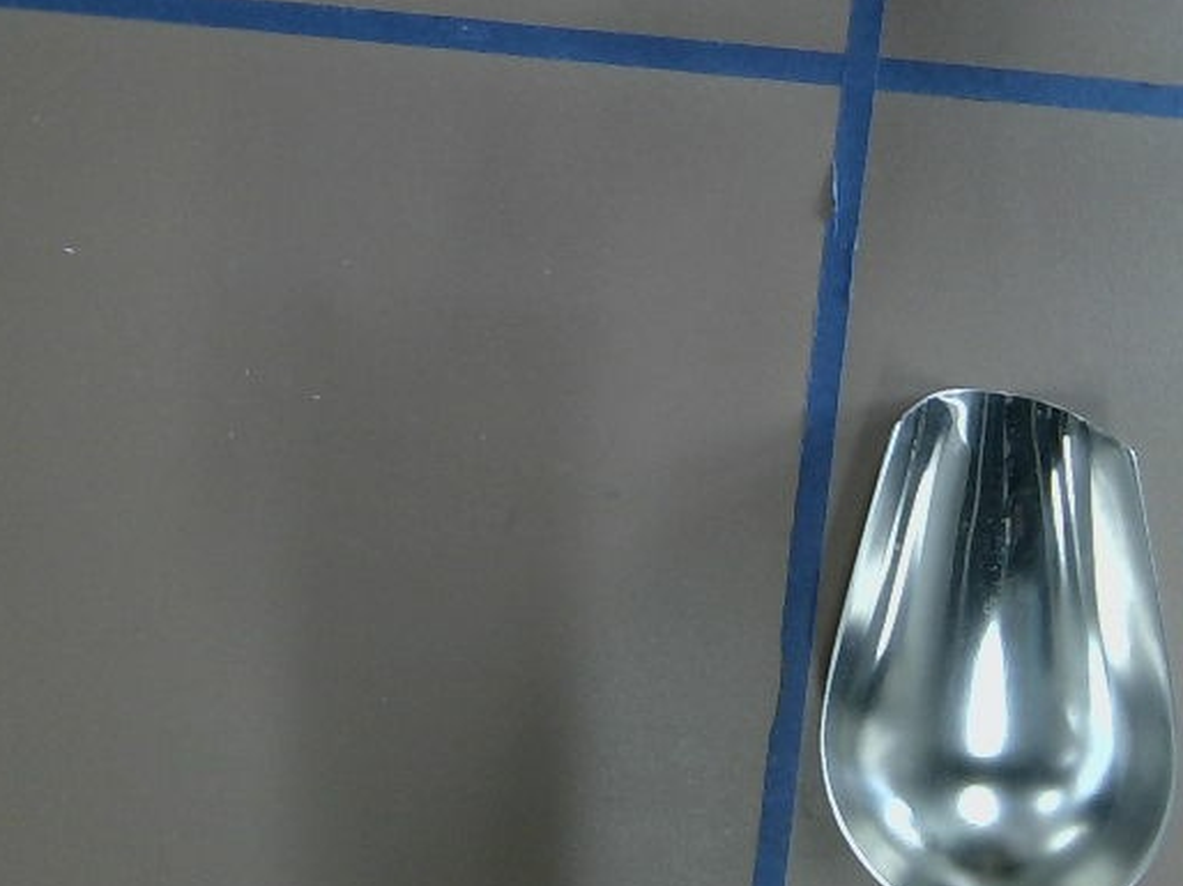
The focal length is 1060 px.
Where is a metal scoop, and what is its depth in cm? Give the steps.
Position in the image: (997, 716)
Opposite edges: (832, 662), (1165, 662)
Apparent span = 1165 - 832 = 333 px
Actual span ≈ 9.6 cm
Distance from the camera = focal length · actual span / apparent span = 1060 · 9.6 / 333 = 30.6 cm
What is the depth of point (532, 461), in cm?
33.6
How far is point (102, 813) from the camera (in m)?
0.34
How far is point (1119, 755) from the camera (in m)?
0.30
